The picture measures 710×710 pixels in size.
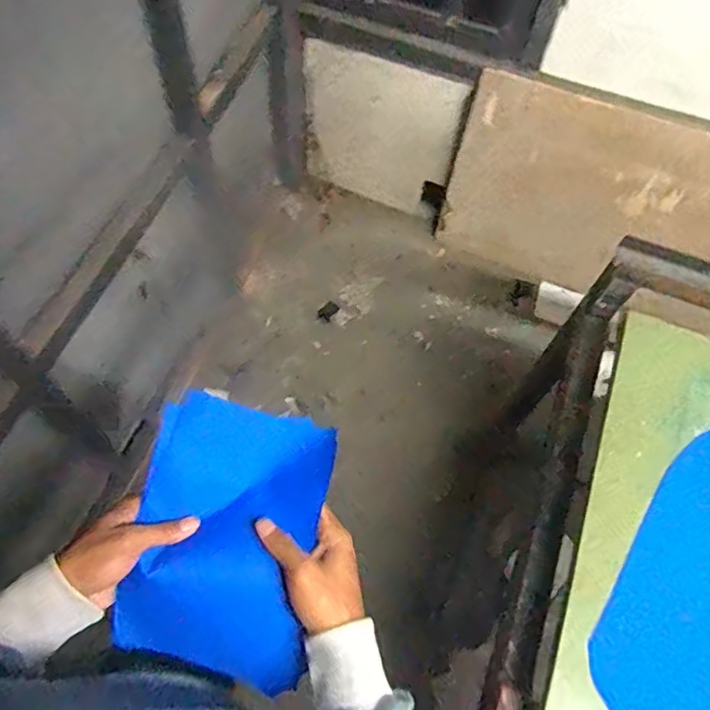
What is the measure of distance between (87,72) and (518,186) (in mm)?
1149

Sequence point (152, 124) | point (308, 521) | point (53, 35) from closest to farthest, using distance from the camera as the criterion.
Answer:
point (308, 521) → point (53, 35) → point (152, 124)

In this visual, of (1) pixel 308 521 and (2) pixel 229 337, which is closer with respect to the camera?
(1) pixel 308 521

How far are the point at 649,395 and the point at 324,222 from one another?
53.18 inches

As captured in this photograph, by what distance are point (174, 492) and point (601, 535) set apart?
1.619 feet

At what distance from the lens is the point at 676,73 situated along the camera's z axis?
137.3 cm

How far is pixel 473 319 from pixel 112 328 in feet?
3.423

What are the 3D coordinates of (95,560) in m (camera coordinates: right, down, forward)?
(-0.207, 0.164, 0.444)

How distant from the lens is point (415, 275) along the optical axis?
1.824m

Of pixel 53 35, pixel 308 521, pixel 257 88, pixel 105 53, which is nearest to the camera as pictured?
pixel 308 521

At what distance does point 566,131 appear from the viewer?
147.6cm

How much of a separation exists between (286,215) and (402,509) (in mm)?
1049

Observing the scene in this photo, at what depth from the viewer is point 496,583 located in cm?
117.7

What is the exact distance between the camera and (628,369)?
2.611 ft

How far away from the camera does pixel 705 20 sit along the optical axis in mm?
1283

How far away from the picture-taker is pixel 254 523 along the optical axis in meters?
0.496

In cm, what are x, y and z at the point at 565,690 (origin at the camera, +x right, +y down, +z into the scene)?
(22.2, 35.5, 60.3)

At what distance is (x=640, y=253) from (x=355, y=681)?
0.752 metres

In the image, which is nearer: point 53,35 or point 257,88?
point 53,35

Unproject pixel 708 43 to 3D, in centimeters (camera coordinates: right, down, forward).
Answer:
(81.1, -71.4, 130.8)

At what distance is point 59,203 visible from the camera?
856mm

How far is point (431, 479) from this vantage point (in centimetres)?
140.2

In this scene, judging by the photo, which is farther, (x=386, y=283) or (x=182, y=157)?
(x=386, y=283)
